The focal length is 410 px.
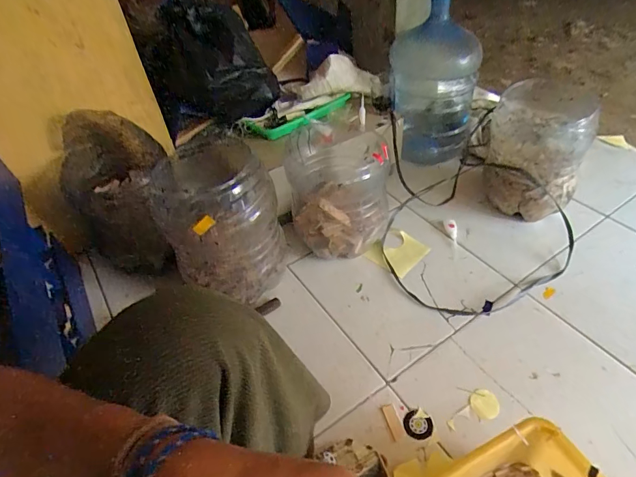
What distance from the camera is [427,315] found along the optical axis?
884 mm

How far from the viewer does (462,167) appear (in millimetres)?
1102

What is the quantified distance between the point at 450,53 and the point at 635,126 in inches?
42.79

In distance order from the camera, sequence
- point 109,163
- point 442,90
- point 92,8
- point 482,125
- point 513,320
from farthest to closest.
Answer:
point 482,125, point 442,90, point 109,163, point 513,320, point 92,8

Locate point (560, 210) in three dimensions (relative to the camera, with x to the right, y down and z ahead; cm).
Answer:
(61.6, -7.0, 98.2)

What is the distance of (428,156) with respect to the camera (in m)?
1.286

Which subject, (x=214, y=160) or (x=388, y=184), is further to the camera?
(x=388, y=184)

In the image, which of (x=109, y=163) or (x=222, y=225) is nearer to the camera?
(x=222, y=225)

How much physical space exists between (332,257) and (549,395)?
1.770 ft

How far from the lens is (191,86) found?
3.399ft

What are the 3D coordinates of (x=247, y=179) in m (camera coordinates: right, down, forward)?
(-0.124, -0.106, 0.746)

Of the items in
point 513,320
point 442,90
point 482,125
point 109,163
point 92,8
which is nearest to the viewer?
point 92,8

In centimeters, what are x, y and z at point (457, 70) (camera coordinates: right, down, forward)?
(37.4, -45.0, 105.7)

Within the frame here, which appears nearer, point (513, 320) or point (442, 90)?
point (513, 320)

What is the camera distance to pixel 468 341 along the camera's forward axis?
82.7 centimetres

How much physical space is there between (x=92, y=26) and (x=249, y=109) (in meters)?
0.381

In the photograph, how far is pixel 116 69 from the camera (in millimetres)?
817

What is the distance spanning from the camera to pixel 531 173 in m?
0.961

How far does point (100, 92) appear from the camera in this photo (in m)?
0.851

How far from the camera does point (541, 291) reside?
0.866 metres

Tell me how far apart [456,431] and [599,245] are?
0.614 meters

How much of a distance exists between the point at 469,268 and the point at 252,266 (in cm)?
51.6

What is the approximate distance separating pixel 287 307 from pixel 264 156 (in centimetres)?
36.2
